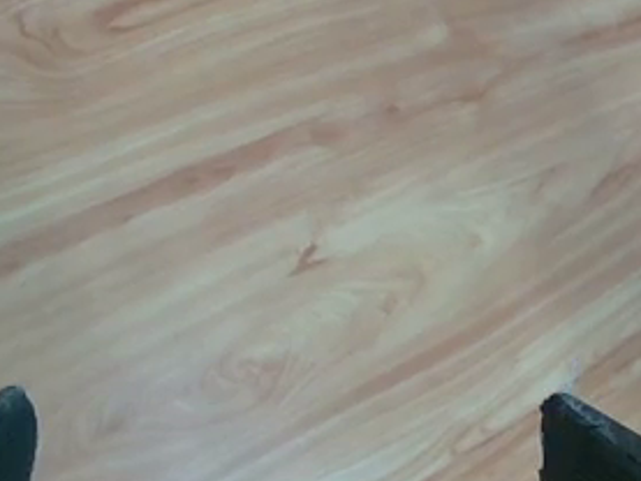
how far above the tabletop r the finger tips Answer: 11.2 inches
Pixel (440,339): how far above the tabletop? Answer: 0.0 inches
